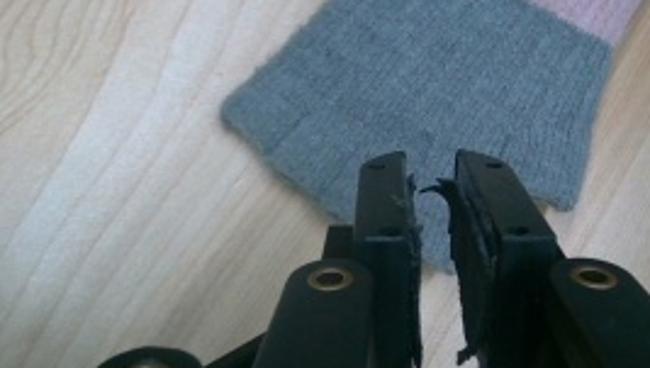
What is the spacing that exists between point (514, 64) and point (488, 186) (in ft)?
0.381

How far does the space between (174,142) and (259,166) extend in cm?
2.8

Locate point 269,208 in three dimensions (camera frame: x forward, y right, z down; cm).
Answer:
(17.4, -1.7, 0.8)

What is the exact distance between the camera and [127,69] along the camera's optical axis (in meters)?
0.185

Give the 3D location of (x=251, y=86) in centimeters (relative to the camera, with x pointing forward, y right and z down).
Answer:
(18.4, -2.4, -3.3)

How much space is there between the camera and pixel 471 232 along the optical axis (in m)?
0.092

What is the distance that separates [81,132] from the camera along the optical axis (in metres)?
0.179

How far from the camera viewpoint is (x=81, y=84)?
0.183 metres

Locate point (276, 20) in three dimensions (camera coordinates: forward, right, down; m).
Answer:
(0.193, -0.016, -0.057)

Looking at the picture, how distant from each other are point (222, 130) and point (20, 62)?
0.221 ft

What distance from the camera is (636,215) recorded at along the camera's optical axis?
0.178 metres

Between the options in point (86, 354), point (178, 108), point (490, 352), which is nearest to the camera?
point (490, 352)

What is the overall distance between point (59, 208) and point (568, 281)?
0.152m

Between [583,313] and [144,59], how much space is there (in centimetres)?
16.4

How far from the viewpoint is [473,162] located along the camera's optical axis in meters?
0.107

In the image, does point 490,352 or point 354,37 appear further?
point 354,37

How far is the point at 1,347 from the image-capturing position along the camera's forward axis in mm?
160

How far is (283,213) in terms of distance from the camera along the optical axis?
174 millimetres

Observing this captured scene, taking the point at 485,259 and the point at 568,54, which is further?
the point at 568,54

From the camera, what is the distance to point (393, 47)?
192 millimetres

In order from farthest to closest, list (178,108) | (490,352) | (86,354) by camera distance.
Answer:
1. (178,108)
2. (86,354)
3. (490,352)

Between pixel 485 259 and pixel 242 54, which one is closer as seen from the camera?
pixel 485 259

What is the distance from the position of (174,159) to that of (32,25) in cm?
6.5
